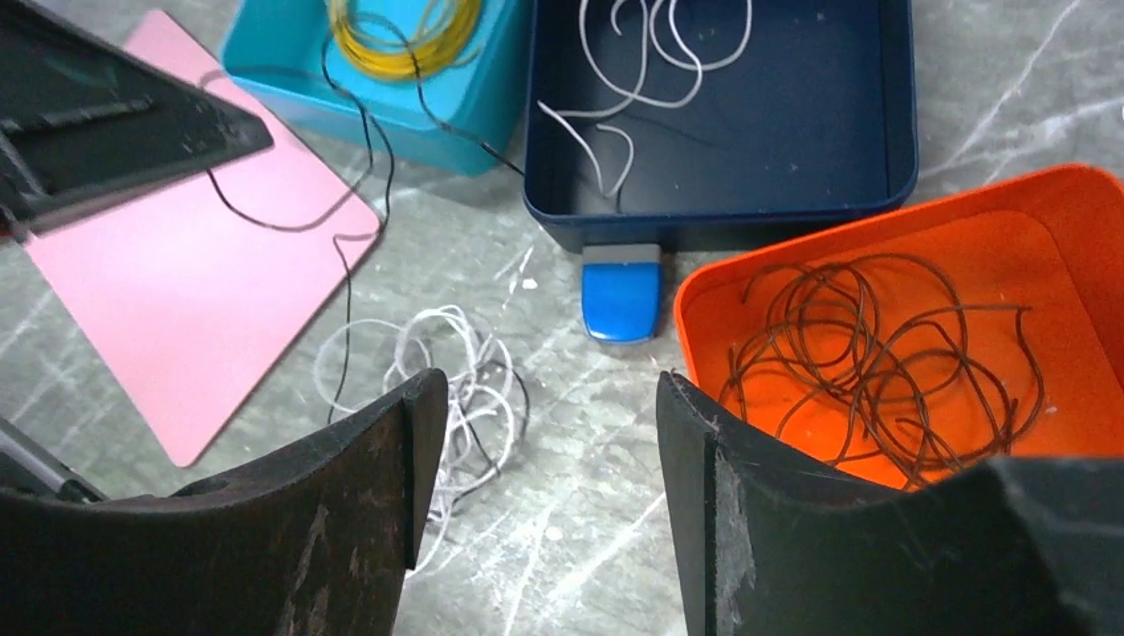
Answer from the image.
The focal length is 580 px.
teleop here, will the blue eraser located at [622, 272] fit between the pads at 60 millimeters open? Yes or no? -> Yes.
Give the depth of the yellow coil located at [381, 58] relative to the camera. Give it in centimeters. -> 38.4 centimeters.
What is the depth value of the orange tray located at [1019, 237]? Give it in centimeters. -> 27.9 centimeters.
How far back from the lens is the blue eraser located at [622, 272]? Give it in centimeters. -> 30.7 centimeters.
